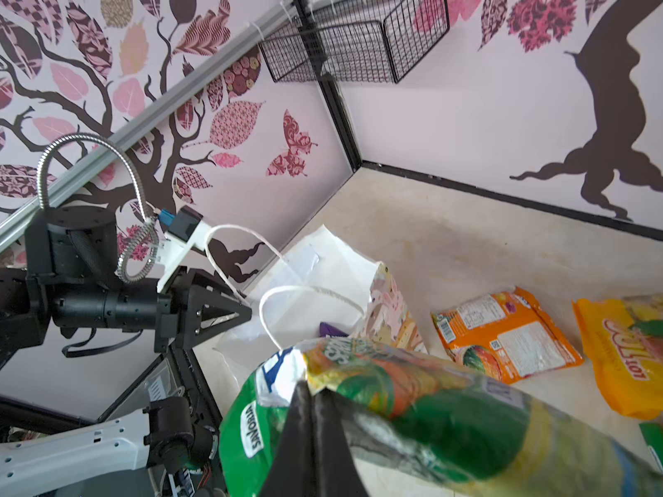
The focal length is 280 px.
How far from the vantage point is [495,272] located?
0.543m

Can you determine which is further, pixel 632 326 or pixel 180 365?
pixel 180 365

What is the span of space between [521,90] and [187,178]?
2.290 ft

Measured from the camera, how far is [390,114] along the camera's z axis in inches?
28.83

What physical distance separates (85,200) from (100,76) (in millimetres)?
226

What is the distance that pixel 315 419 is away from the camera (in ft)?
0.248

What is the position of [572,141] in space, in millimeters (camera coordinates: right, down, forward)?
(417, -176, 510)

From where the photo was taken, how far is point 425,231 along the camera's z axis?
65.6 centimetres

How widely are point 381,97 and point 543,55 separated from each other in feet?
1.123

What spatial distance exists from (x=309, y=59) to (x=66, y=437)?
0.821m

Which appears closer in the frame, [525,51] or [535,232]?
[525,51]

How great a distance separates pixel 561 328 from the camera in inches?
17.97

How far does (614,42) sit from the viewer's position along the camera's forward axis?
0.396 meters

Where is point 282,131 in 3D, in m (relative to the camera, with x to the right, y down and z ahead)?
(-0.139, -0.306, 0.752)

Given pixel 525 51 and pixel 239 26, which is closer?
pixel 525 51

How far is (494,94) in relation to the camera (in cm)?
53.7

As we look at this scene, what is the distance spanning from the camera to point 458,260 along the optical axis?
58.3cm

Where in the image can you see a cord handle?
(281,289)
